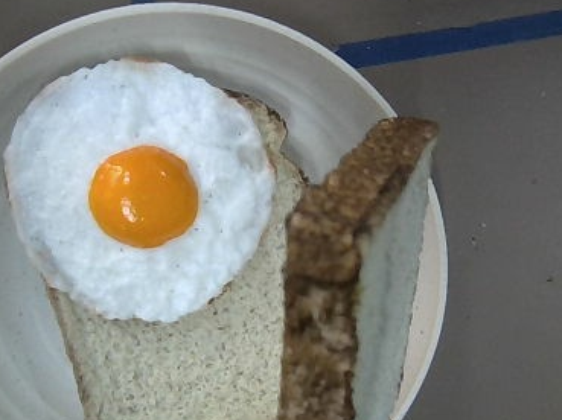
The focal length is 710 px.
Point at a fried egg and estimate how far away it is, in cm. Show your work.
Location: (142, 177)
Opposite edges: (16, 122), (253, 252)
Apparent span = sqrt((253 - 16)^2 + (252 - 122)^2) = 270 px
Actual span: about 9.2 cm
Depth = focal length * actual span / apparent span = 710 * 9.2 / 270 = 24.2 cm
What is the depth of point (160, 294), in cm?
25.1
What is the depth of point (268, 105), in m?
0.268
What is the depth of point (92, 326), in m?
0.257
